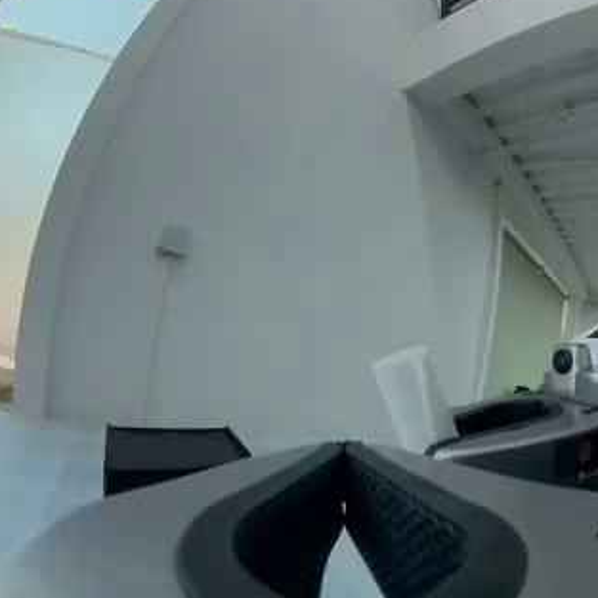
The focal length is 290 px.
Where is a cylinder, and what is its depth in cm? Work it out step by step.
Position in the image: (407, 394)
Edges: (387, 411), (441, 391)
Size in the image = √((441 - 387)² + (411 - 391)²) = 58 px
Actual size ≈ 3.0 cm
Distance = focal length × actual size / size in the image = 290 × 3.0 / 58 = 15.0 cm
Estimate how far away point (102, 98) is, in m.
0.594
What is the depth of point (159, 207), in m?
0.750
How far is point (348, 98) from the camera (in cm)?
113.2
